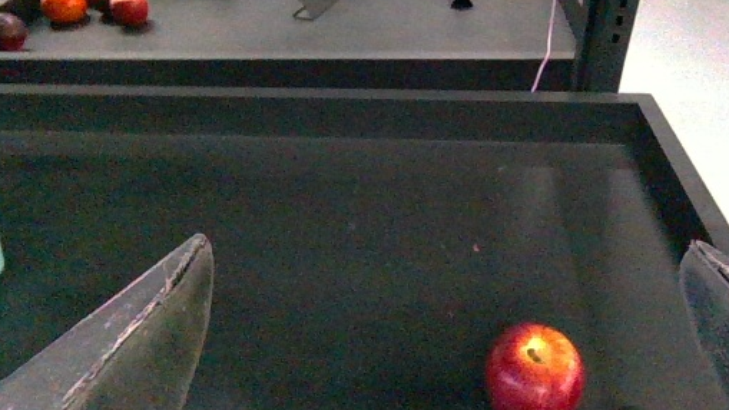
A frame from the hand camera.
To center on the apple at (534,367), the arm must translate right.
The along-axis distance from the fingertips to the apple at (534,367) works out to 0.218 m.
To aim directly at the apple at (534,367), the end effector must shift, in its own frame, down.
